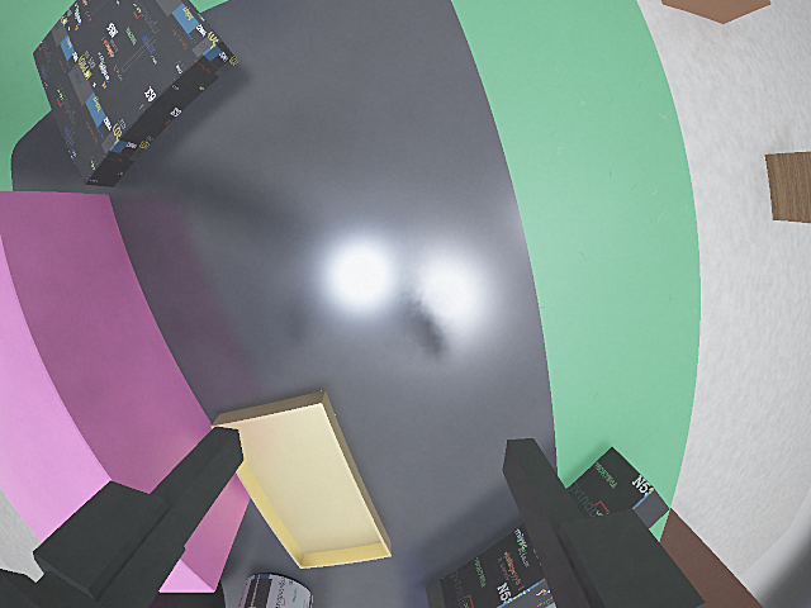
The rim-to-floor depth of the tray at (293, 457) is 0.5 inches.
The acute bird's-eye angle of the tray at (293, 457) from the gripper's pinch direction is 74°.
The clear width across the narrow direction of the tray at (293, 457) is 2.3 inches.
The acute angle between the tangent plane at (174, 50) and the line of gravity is 90°.
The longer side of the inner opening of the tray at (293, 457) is 4.5 inches.
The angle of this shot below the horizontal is 77°.
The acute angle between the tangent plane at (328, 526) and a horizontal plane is 0°.
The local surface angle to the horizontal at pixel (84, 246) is 90°.
